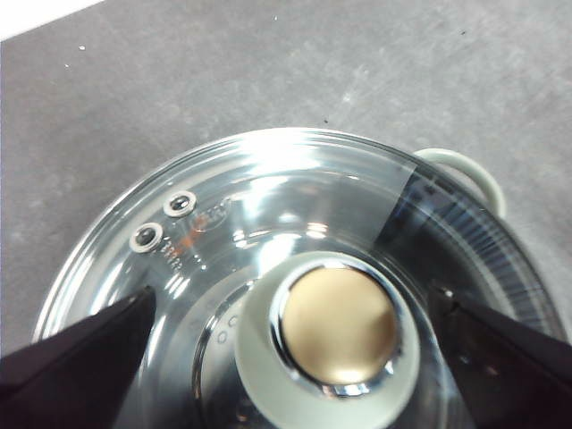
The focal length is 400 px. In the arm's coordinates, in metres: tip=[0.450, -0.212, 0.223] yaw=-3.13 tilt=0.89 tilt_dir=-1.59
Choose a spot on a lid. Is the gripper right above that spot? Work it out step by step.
Lid: at (251, 200)
Going straight down, the gripper lands at: (291, 307)
Error right in the image ≈ -0.022 m
Error up in the image ≈ 0.083 m
Image right, in the arm's axes = (cos(yaw), sin(yaw)) = (cos(-3.13), sin(-3.13)) = (-1.000, -0.012)
Image up, in the arm's axes = (-sin(yaw), cos(yaw)) = (0.012, -1.000)
Move = error right * image right + error up * image up = -0.022 * (-1.000, -0.012) + 0.083 * (0.012, -1.000) = (0.023, -0.083) m
Target = tip + move = (0.450, -0.212) + (0.023, -0.083) = (0.473, -0.295) m
Distance to move = sqrt(0.023^2 + (-0.083)^2) = 0.086 m
Lined up (within 0.02 m)? 0.086 >= 0.02, so no
